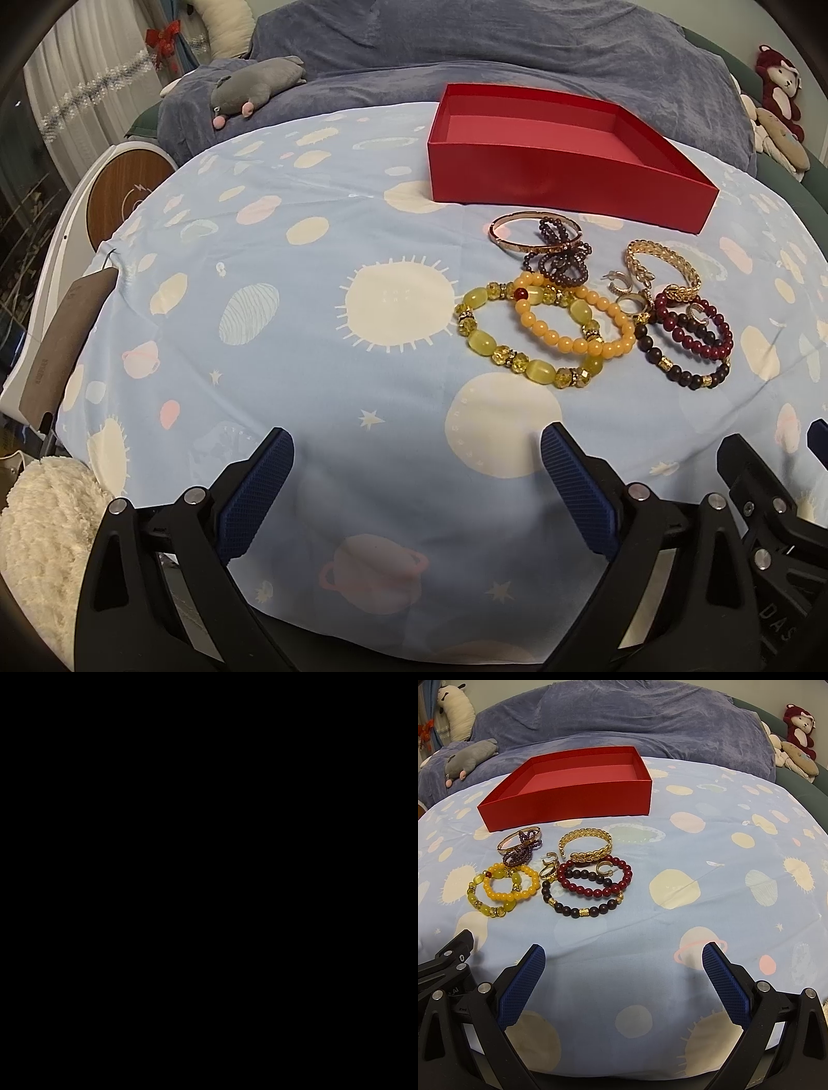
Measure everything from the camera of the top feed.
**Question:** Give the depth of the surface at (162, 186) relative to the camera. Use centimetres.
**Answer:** The surface at (162, 186) sits about 41.0 cm away.

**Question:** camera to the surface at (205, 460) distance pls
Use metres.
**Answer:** Looks like 0.127 m.

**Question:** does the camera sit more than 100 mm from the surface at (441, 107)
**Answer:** Yes.

